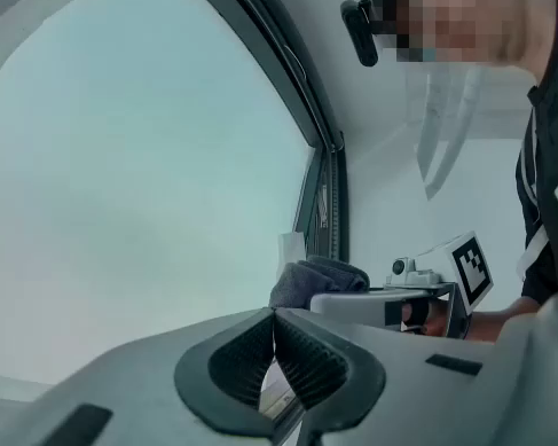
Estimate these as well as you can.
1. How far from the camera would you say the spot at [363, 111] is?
21.2 inches
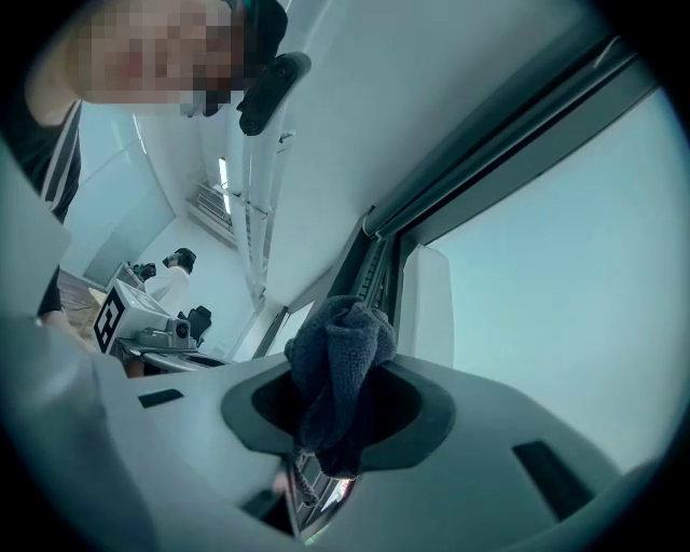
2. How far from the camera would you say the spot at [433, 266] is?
10.3 inches
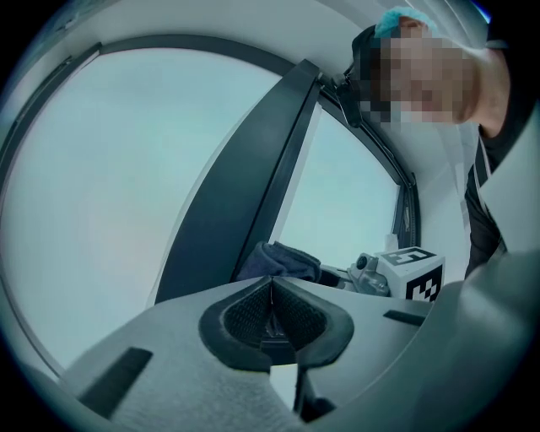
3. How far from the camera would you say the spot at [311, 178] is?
16.9 inches
